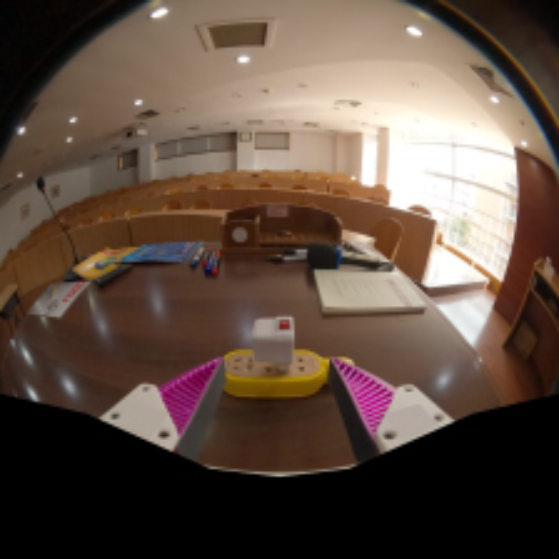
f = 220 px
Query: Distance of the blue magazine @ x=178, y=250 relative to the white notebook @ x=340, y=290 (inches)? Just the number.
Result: 22.5
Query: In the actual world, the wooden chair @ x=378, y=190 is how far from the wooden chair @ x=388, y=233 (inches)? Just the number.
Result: 80.8
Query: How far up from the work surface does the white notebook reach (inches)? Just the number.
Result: 0.6
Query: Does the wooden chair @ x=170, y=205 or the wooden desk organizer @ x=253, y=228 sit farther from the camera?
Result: wooden chair
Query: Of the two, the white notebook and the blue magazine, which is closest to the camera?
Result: white notebook
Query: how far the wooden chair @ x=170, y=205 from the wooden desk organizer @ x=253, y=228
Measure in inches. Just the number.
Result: 130.2
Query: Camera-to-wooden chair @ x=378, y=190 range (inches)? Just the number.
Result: 135.9
